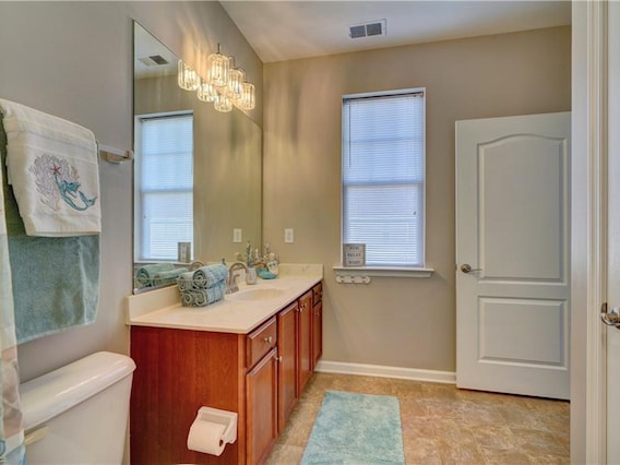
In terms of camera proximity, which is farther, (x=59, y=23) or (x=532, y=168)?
(x=532, y=168)

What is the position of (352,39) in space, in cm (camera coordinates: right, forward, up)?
(33, 247, 152)

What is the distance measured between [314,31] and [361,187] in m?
1.23

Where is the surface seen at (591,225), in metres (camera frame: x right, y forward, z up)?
(1.04, 1.15, 0.03)

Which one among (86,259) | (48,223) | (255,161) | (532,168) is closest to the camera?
(48,223)

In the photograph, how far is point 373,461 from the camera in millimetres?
1594

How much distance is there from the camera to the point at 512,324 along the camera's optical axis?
226 centimetres

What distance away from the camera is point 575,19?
4.15ft

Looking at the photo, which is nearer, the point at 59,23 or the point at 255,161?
the point at 59,23

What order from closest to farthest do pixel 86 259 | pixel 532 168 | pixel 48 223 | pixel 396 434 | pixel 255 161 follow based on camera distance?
pixel 48 223 < pixel 86 259 < pixel 396 434 < pixel 532 168 < pixel 255 161

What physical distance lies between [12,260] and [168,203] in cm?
80

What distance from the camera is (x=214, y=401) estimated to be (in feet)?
4.15

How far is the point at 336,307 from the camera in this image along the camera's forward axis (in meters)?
2.64

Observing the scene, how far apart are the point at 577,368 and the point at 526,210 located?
1275 mm

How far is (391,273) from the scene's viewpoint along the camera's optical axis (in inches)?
99.3

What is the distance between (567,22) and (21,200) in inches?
130

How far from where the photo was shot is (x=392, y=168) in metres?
2.60

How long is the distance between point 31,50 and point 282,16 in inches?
66.4

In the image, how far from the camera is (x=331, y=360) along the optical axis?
2.66m

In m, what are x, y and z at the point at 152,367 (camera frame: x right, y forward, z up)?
(-0.66, 1.33, -0.57)

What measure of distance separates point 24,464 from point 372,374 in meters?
2.27

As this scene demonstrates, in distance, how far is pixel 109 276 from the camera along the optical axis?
4.18 ft

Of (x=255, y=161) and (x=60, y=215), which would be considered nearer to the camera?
(x=60, y=215)
